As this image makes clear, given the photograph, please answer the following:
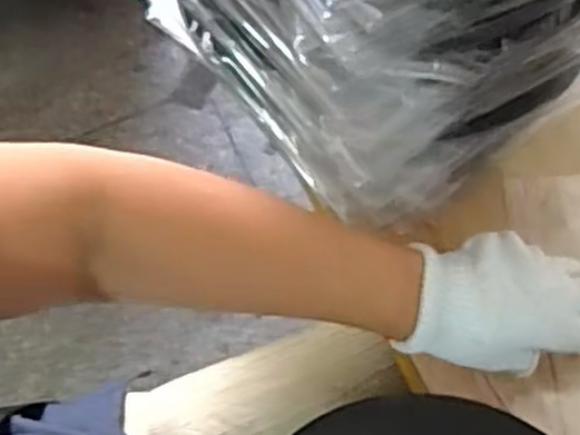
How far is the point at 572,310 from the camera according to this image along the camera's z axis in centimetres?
49.4

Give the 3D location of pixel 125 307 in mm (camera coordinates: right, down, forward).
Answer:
(-285, 160, 1501)

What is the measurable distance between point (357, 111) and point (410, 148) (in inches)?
1.87

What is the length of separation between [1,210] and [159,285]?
0.316 ft

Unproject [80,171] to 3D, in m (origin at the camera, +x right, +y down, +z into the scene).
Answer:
(-0.095, -0.020, 0.403)

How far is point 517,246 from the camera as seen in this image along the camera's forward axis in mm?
509

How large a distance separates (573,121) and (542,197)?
60mm

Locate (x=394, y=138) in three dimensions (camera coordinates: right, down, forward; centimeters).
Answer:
(5.8, -4.3, 46.8)

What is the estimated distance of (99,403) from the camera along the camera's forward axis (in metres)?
0.59

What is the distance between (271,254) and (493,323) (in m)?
0.14

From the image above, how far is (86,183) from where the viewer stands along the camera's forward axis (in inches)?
15.84

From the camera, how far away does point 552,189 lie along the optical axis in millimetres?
604

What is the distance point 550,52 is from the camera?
487mm

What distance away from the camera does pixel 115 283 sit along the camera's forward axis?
0.42m

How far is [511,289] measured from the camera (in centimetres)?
48.9

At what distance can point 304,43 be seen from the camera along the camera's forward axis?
43.4 centimetres
